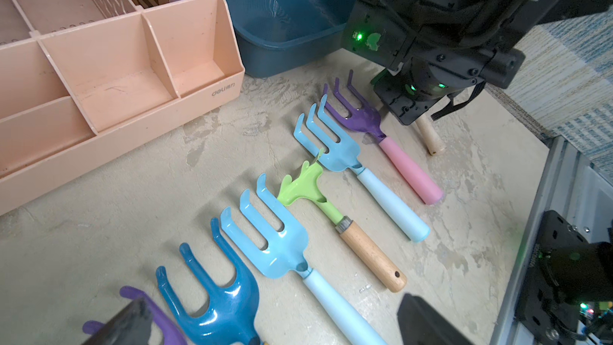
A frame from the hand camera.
Are the gripper fingertips closer than 12 cm to the storage box at x=41, y=106?
Options: No | Yes
No
Are the gripper fingertips closer than 10 cm to the pale wooden handle at x=380, y=264?
Options: No | Yes
No
